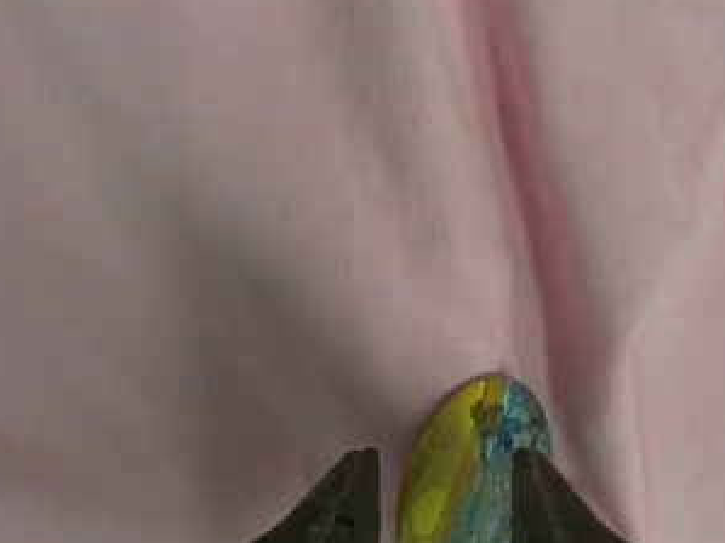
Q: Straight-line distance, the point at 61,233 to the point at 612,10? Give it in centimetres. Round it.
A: 10 centimetres
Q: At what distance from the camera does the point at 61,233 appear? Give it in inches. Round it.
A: 6 inches
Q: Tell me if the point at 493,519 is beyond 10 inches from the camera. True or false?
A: False
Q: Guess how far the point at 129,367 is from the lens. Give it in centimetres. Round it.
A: 16 centimetres
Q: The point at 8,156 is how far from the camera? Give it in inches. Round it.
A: 6 inches
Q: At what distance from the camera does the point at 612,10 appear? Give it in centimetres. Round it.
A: 16 centimetres
